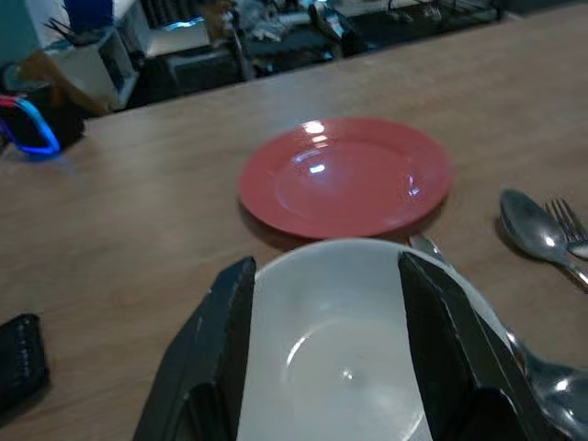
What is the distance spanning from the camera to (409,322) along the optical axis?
102 mm

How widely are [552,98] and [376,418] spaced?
43.1cm

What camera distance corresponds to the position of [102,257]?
35.4 cm

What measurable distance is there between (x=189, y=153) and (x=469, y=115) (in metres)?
0.349

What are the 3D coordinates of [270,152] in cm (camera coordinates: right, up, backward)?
(-3.2, 7.6, -42.4)

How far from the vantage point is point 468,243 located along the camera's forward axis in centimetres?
30.1

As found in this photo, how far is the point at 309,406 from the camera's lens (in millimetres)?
223

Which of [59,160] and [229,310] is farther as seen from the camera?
[59,160]

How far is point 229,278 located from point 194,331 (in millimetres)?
19

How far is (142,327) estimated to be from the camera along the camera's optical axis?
0.289 meters

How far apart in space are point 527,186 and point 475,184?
0.043 metres

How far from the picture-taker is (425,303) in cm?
8.9

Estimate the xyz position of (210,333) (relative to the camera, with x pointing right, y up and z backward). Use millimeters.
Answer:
(-18, -23, -75)

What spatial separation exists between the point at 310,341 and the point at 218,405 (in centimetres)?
19.0

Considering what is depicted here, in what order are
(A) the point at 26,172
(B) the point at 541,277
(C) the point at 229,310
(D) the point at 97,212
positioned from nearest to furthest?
1. (C) the point at 229,310
2. (B) the point at 541,277
3. (D) the point at 97,212
4. (A) the point at 26,172

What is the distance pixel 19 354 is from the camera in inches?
10.27

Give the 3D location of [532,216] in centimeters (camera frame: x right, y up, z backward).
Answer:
(18.4, 0.2, -29.5)

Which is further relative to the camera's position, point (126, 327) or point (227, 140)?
point (227, 140)

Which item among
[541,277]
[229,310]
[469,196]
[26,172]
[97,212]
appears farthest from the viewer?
[26,172]

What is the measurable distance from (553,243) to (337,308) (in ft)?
0.568

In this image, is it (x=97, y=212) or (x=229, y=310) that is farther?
(x=97, y=212)

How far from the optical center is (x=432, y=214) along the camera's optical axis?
13.18 inches

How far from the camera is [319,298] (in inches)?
10.10
